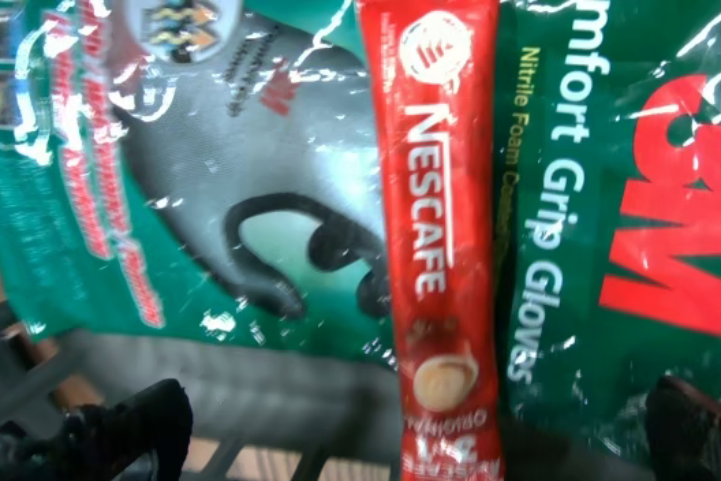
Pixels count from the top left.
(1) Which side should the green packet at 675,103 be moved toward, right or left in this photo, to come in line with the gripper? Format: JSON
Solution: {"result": "left"}
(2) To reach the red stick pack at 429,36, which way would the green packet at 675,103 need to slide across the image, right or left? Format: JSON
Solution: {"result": "left"}
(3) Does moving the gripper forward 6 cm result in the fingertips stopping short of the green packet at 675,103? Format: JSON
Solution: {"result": false}
